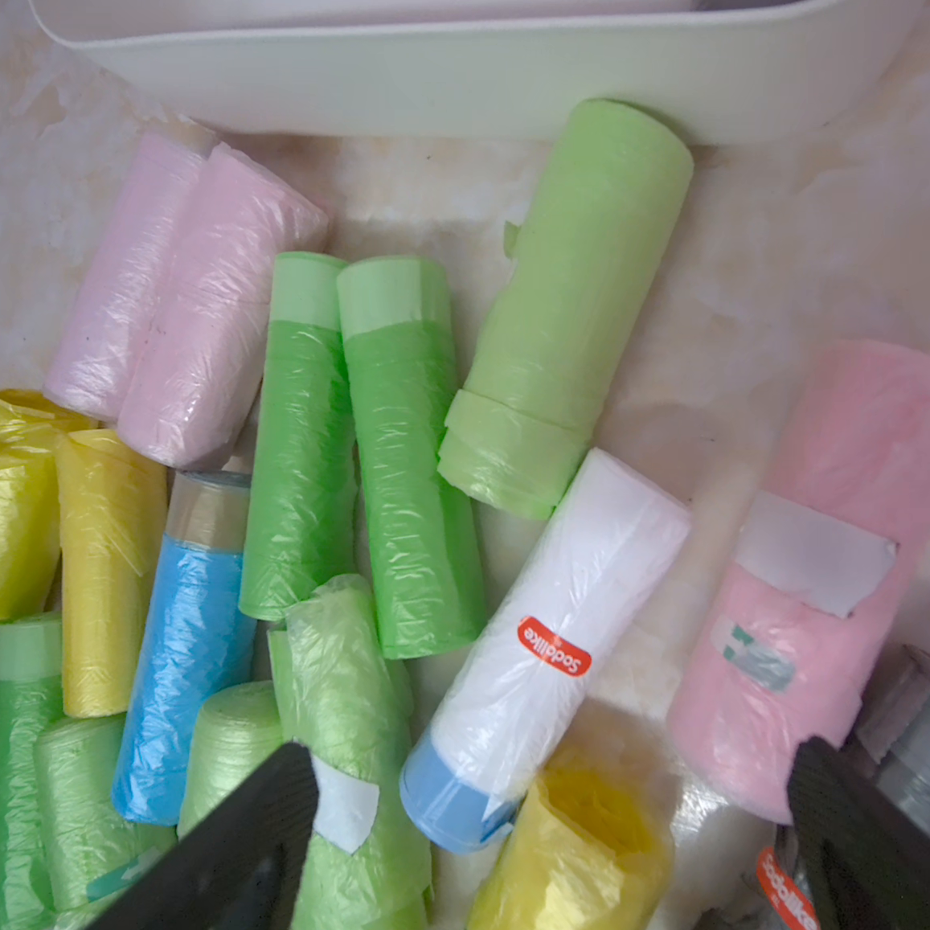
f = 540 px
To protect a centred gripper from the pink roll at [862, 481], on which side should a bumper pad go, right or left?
right

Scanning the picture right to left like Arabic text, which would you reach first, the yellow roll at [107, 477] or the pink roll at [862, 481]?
the pink roll

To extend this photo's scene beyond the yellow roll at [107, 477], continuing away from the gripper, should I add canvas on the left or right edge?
left

